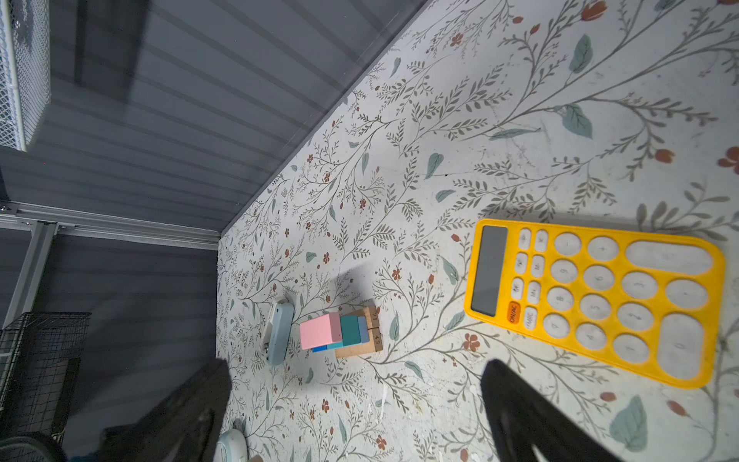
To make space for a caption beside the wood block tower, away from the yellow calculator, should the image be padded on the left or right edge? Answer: left
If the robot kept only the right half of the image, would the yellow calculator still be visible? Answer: yes
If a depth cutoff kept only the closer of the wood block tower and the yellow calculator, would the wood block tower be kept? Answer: no
